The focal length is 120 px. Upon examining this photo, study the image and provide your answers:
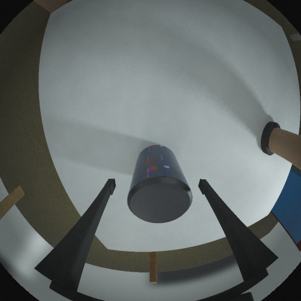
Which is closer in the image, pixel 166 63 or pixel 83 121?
pixel 166 63

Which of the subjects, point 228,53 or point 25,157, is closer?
point 228,53

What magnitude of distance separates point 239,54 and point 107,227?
1.915 feet

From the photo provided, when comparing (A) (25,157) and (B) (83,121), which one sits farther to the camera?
(A) (25,157)

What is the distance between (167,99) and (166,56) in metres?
0.08

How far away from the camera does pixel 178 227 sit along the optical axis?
297mm

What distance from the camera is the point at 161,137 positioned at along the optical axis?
8.02 inches

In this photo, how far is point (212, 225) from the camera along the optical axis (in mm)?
306

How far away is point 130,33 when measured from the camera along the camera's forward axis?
13.5 cm

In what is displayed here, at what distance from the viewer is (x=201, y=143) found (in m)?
0.21

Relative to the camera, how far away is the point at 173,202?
115 mm

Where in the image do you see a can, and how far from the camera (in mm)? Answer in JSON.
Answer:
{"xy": [158, 187], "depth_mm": 108}

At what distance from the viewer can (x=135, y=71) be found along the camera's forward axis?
0.16 meters

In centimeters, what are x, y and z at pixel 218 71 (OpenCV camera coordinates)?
(12.8, -14.6, 15.8)

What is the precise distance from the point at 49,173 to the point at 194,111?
156.6cm

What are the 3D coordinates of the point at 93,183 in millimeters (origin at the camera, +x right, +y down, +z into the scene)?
(-129, 75, 240)

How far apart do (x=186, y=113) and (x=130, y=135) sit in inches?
4.12

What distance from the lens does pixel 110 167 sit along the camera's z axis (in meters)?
0.23
